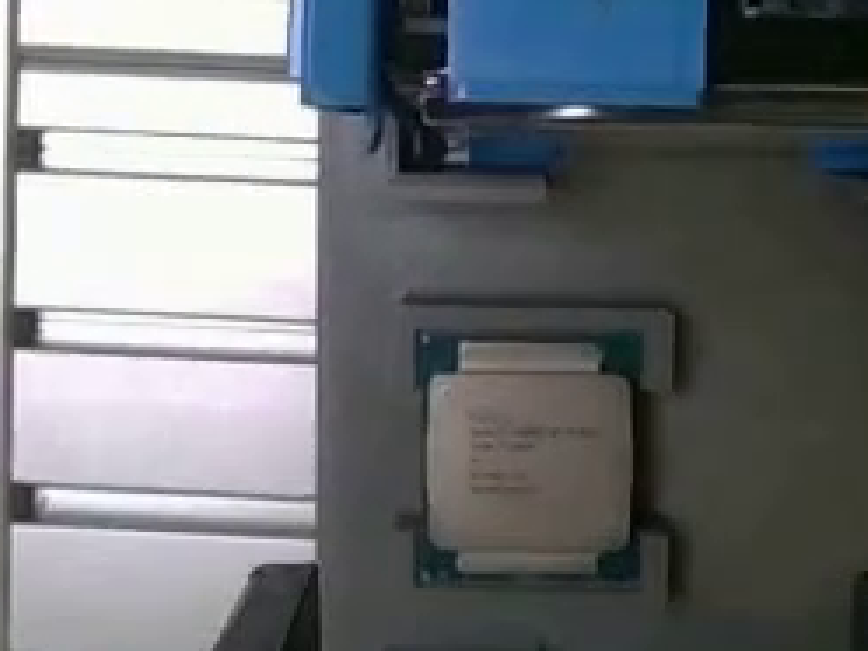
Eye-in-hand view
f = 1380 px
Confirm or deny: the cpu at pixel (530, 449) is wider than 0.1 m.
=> no
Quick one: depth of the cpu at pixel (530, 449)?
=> 0.282 m
